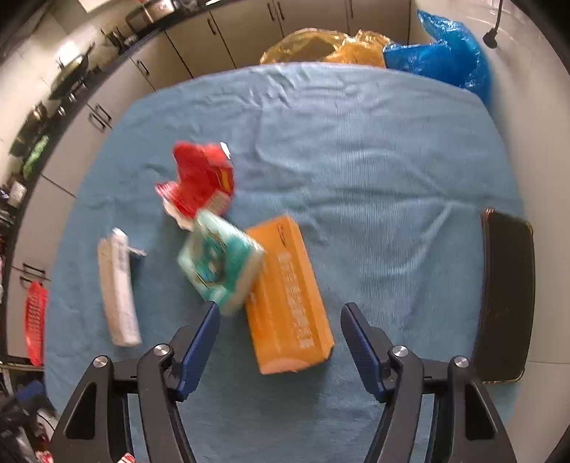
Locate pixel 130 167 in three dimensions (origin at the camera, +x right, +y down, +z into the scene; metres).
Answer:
(-0.246, -0.108, 0.289)

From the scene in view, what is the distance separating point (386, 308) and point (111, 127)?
50.66 inches

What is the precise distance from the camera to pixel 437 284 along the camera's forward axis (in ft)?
0.53

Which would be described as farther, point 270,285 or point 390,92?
point 390,92

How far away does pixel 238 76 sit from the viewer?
320 millimetres

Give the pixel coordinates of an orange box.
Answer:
[289,297]

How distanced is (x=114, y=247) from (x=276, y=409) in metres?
0.21

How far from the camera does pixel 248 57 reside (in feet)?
3.65

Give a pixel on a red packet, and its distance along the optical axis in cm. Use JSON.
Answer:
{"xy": [201, 180], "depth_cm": 20.8}

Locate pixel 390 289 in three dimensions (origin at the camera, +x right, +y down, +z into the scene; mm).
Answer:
(88, 47, 168)

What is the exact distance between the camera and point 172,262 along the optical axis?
0.21m

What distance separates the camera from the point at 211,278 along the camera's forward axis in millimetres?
151

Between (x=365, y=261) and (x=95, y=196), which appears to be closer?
(x=365, y=261)

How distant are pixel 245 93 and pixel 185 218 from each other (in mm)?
221

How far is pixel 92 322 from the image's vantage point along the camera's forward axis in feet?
0.67

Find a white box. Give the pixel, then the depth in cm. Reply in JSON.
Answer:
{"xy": [118, 286], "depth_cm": 16.9}

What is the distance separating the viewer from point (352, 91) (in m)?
0.26

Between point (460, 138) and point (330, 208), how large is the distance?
211mm

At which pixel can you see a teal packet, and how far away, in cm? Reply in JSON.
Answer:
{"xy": [219, 261], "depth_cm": 15.0}

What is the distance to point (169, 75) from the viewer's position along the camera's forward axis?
1067 millimetres

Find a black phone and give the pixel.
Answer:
[508,294]

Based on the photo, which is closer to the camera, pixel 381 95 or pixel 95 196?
pixel 381 95
